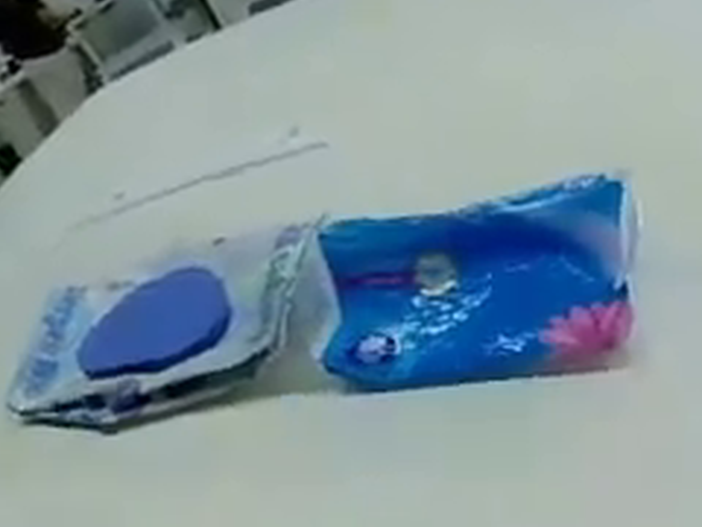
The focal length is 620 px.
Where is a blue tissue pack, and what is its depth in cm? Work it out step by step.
Location: (504, 288)
Opposite edges: (336, 302), (629, 267)
Size in pixels = √((629 - 336)² + (302 - 267)²) = 295 px
Actual size ≈ 12.6 cm
Depth = focal length · actual size / size in pixels = 620 · 12.6 / 295 = 26.5 cm
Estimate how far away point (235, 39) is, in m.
0.867
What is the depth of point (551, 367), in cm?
22.8
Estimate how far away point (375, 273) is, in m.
0.269
